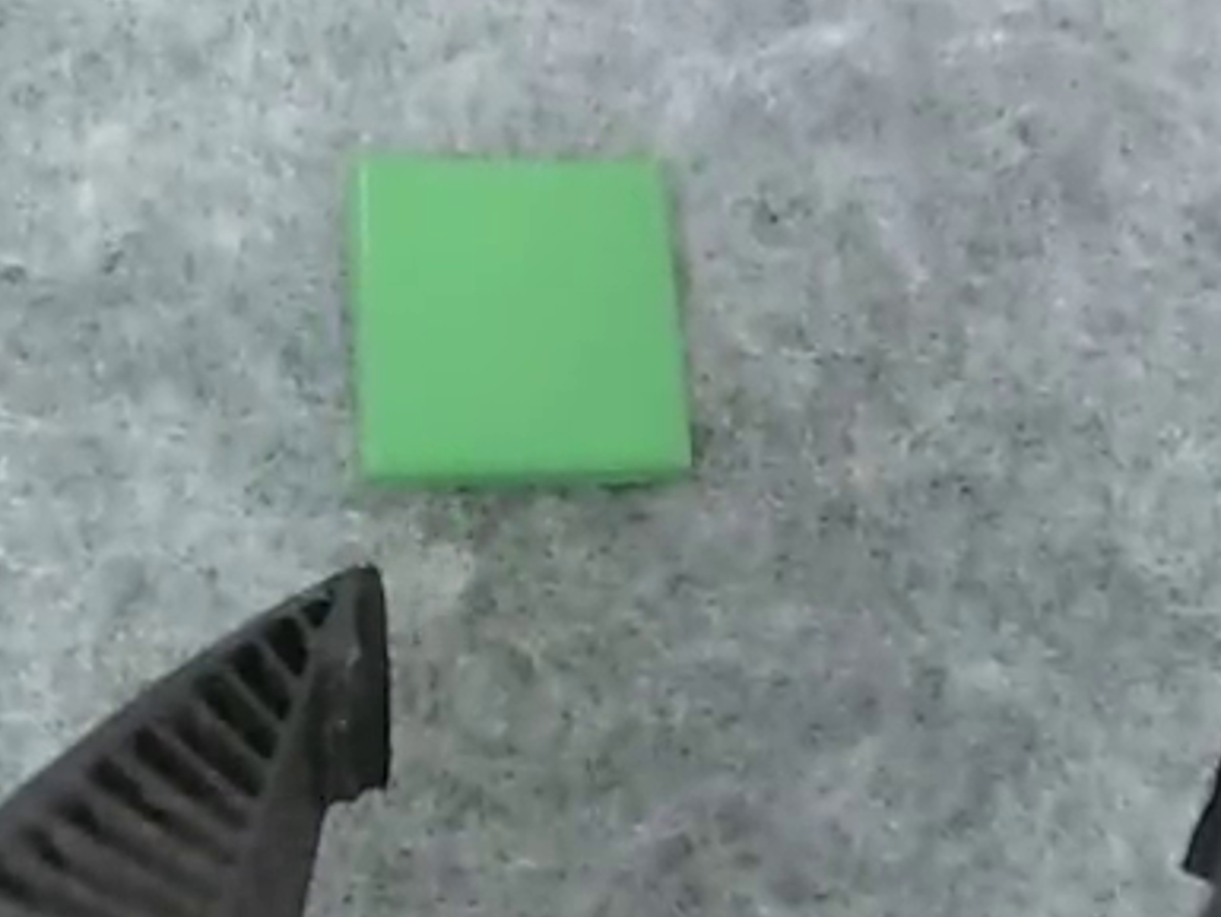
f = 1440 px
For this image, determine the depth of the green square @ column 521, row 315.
roughly 0.158 metres
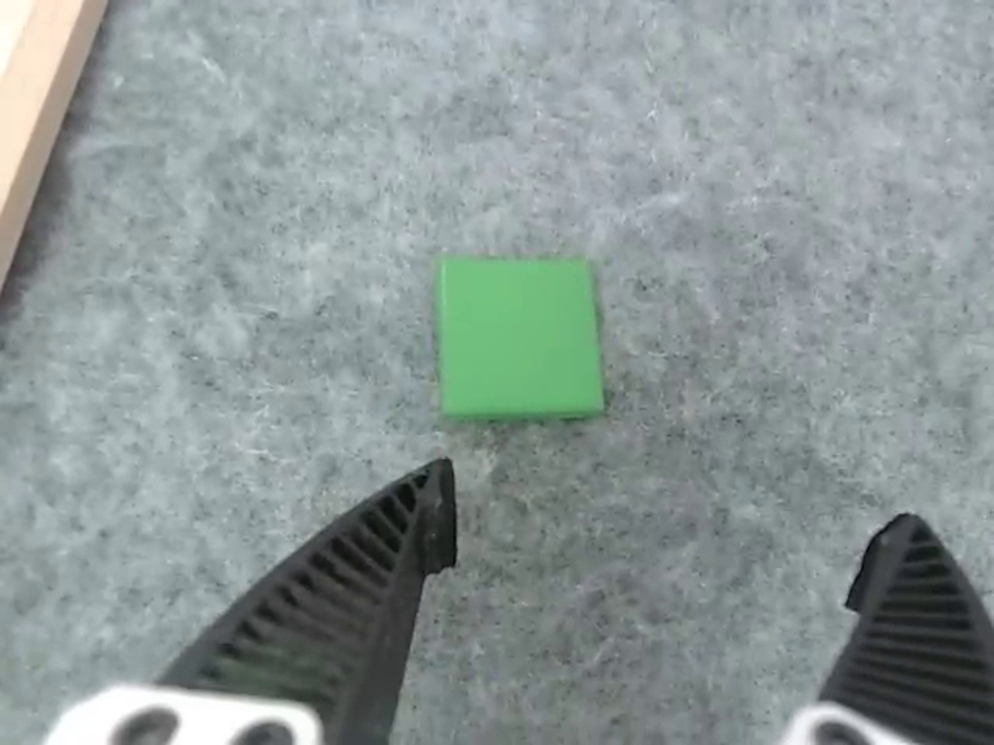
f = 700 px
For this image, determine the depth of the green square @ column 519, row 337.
roughly 0.158 metres
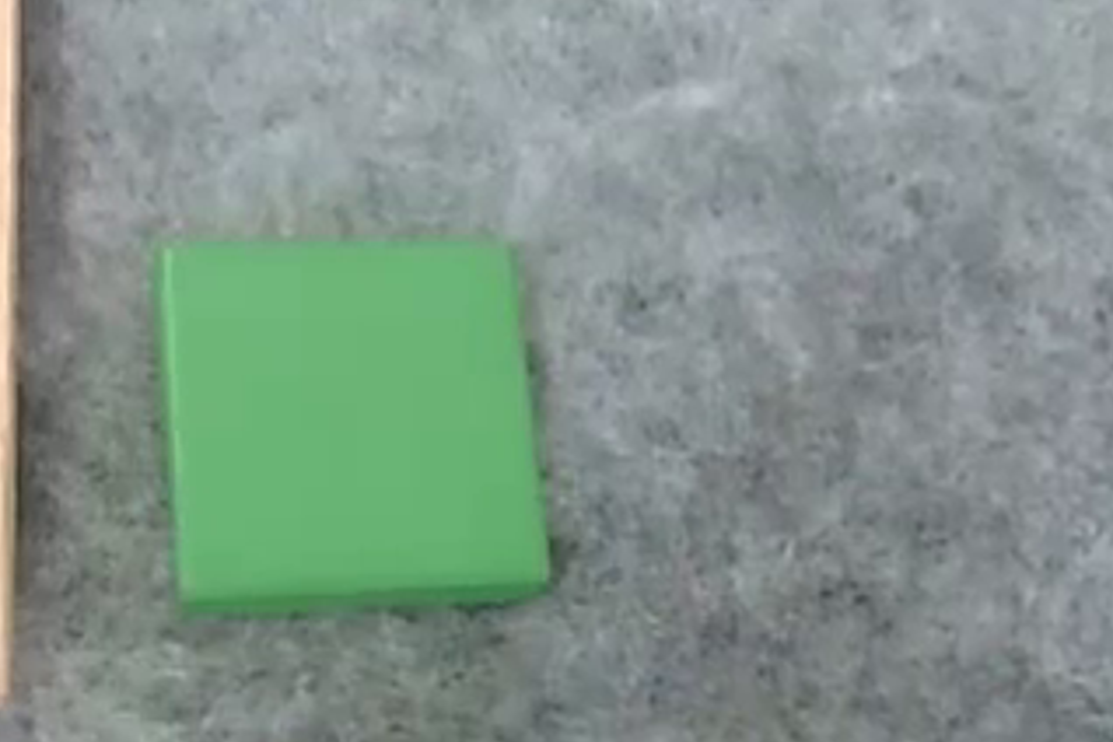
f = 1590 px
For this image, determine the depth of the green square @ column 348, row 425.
roughly 0.154 metres
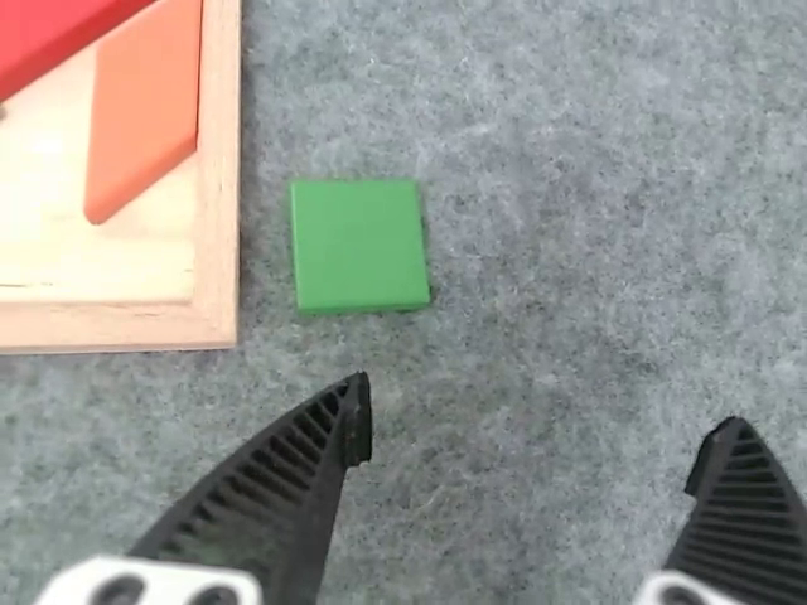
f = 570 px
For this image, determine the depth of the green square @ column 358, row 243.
roughly 0.155 metres
